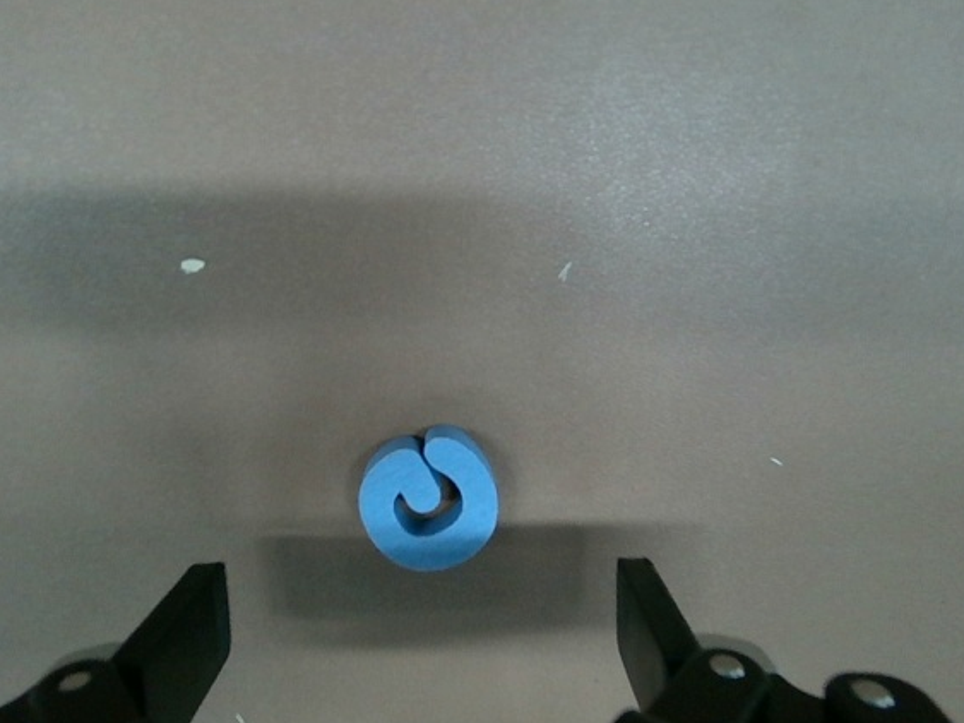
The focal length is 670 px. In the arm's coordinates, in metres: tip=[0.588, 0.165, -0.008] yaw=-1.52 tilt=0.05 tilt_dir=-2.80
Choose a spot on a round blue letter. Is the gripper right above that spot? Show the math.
Round blue letter: pixel (428, 499)
Where the gripper would land: (422, 573)
Offset right in the image ≈ 0.002 m
Offset up in the image ≈ 0.025 m
Image right, in the arm's axes = (cos(yaw), sin(yaw)) = (cos(-1.52), sin(-1.52)) = (0.051, -0.999)
Image up, in the arm's axes = (-sin(yaw), cos(yaw)) = (0.999, 0.051)
Move = offset right × image right + offset up × image up = 0.002 × (0.051, -0.999) + 0.025 × (0.999, 0.051) = (0.025, -0.001) m
New position = tip + move = (0.588, 0.165) + (0.025, -0.001) = (0.613, 0.164) m
Length of the move = √(0.025² + (-0.001)²) = 0.025 m
Lined up (within 0.02 m)? 0.025 ≥ 0.02, so no
